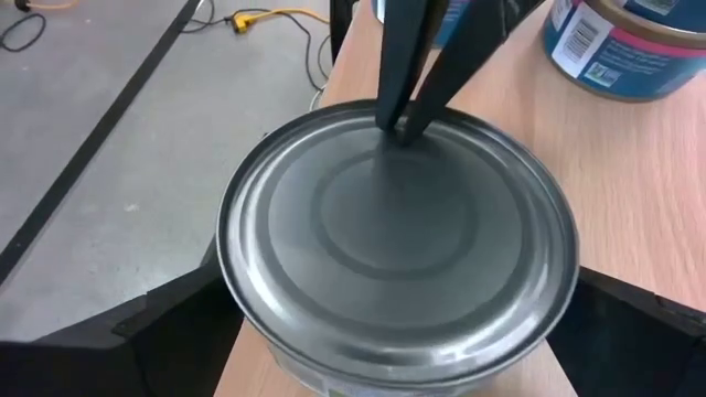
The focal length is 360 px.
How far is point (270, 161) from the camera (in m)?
0.094
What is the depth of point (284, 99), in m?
1.401
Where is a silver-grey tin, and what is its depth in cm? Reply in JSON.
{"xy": [398, 249], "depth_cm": 8.2}
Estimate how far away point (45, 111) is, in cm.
138.0
